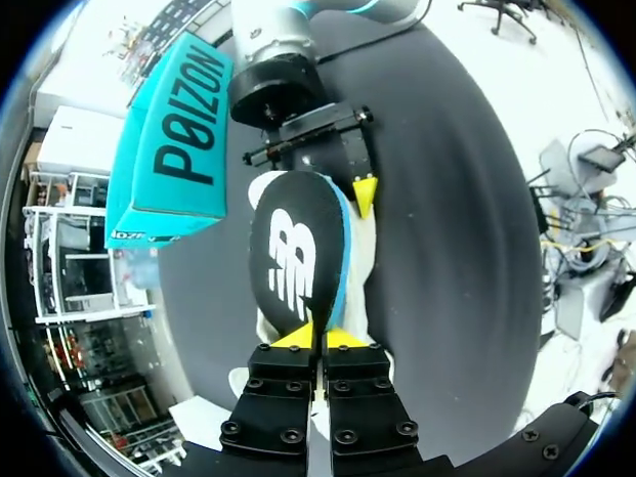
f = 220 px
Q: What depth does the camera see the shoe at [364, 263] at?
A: 200 mm
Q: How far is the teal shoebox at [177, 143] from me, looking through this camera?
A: 240 mm
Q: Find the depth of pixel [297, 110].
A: 178 mm
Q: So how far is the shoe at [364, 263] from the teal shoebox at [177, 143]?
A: 294 mm
